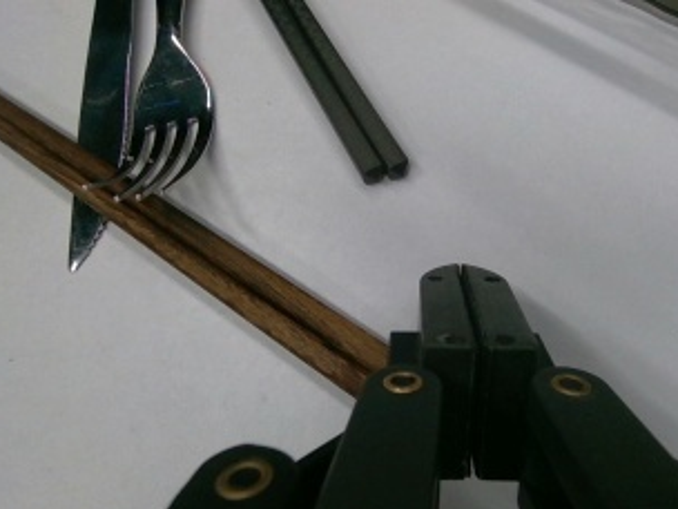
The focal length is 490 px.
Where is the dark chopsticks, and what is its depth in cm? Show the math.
Position in the image: (335, 90)
Opposite edges: (316, 98), (353, 76)
Apparent size = sqrt((353 - 316)**2 + (98 - 76)**2) = 43 px
Real size ~ 1.2 cm
Distance from the camera = focal length * real size / apparent size = 490 * 1.2 / 43 = 13.7 cm
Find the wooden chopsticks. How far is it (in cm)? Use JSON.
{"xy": [217, 277], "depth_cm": 12.1}
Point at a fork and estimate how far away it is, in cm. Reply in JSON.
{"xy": [168, 106], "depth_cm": 14.3}
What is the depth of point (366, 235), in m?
0.123
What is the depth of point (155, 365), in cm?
11.4
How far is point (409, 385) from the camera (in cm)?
6.7
